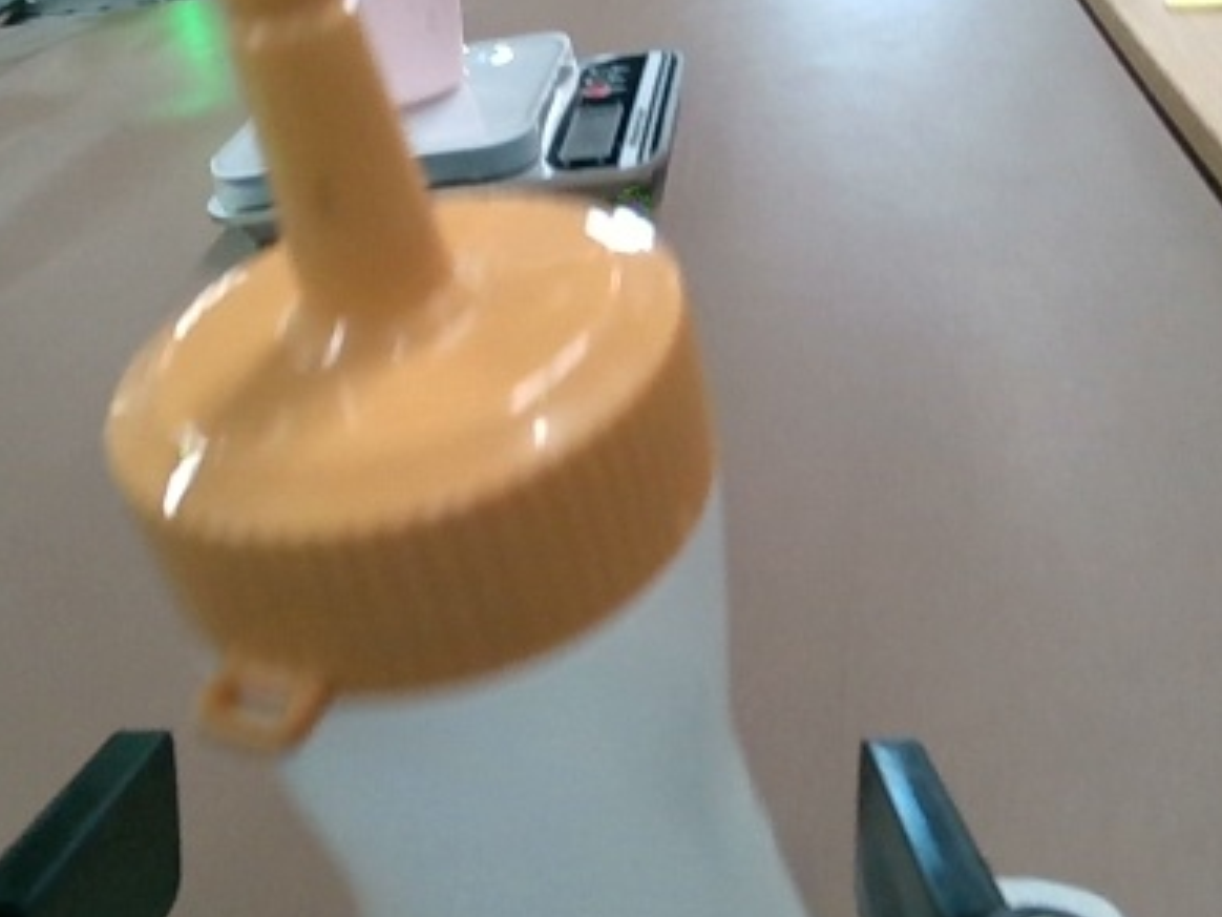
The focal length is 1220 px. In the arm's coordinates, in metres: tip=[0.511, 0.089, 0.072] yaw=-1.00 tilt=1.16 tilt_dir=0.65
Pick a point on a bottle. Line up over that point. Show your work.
Bottle: at (540, 827)
Spot straight below the gripper: below the image
Offset right in the image ~ 0.012 m
Offset up in the image ~ -0.044 m, after correcting for the viewing angle (in raw pixels, the point is above the landing spot)
Image right, in the arm's axes = (cos(yaw), sin(yaw)) = (cos(-1.00), sin(-1.00)) = (0.540, -0.841)
Image up, in the arm's axes = (-sin(yaw), cos(yaw)) = (0.841, 0.540)
Move = offset right * image right + offset up * image up = 0.012 * (0.540, -0.841) + (-0.044) * (0.841, 0.540) = (-0.031, -0.034) m
Goal = tip + move = (0.511, 0.089) + (-0.031, -0.034) = (0.480, 0.055) m
Distance to move = sqrt((-0.031)**2 + (-0.034)**2) = 0.046 m
Already lined up (within 0.02 m)? 0.046 >= 0.02, so no
